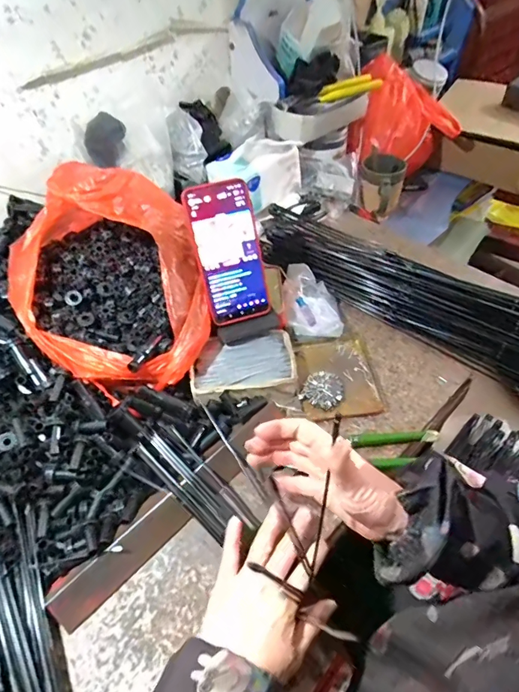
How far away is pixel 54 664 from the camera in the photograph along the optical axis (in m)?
0.365

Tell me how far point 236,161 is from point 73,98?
0.266 meters

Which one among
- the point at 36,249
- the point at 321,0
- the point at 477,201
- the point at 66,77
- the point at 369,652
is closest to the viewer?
the point at 369,652

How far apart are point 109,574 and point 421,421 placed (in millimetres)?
370

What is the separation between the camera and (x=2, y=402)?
18.86 inches

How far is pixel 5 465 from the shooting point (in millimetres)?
428

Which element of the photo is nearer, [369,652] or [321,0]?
[369,652]

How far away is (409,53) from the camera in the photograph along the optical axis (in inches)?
43.58

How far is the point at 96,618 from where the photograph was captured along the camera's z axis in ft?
1.264

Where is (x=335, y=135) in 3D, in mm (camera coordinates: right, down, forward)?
(148, -412, 826)

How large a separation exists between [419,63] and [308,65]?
448 millimetres

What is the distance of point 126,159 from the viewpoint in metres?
0.640

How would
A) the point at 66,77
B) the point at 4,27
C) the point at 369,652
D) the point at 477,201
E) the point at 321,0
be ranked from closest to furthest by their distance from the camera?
the point at 369,652 → the point at 4,27 → the point at 66,77 → the point at 321,0 → the point at 477,201

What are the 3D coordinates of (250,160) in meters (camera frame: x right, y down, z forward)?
(-0.015, -0.309, 0.705)

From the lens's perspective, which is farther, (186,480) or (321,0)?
(321,0)

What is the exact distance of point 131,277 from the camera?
0.535 metres

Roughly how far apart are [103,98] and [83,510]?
62.9 centimetres

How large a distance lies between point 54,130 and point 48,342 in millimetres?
395

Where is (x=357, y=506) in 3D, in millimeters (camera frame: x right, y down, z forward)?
(72, 118, 312)

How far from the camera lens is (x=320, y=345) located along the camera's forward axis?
0.586 meters

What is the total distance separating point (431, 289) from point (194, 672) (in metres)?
0.504

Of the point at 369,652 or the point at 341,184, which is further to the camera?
the point at 341,184

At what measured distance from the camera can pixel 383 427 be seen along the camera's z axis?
499 mm
